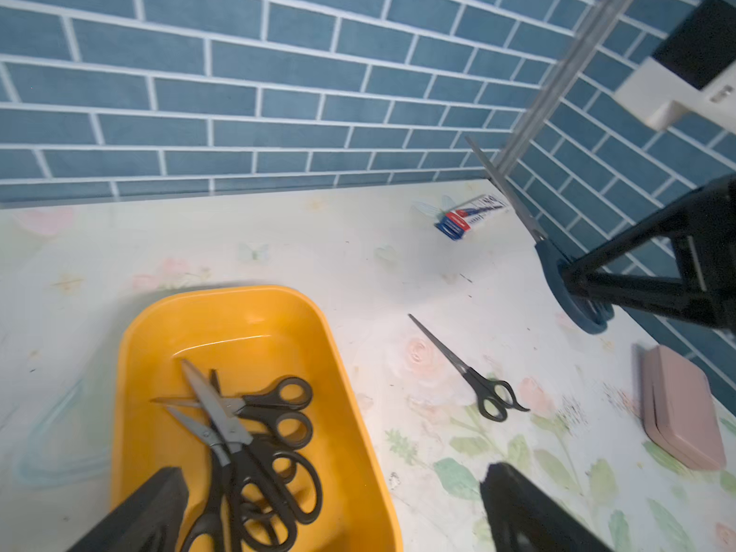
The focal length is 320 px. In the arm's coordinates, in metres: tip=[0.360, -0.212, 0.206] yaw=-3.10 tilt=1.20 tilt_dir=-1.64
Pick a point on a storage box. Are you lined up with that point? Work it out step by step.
Storage box: pixel (244, 324)
Spot straight below the gripper: (265, 534)
Error right in the image ≈ -0.044 m
Error up in the image ≈ 0.155 m
Image right, in the arm's axes = (cos(yaw), sin(yaw)) = (cos(-3.10), sin(-3.10)) = (-0.999, -0.042)
Image up, in the arm's axes = (-sin(yaw), cos(yaw)) = (0.042, -0.999)
Move = error right × image right + error up × image up = -0.044 × (-0.999, -0.042) + 0.155 × (0.042, -0.999) = (0.050, -0.153) m
Goal = tip + move = (0.360, -0.212) + (0.050, -0.153) = (0.410, -0.365) m
Distance to move = √(0.050² + (-0.153)²) = 0.161 m
Lined up (within 0.02 m)? 0.161 ≥ 0.02, so no
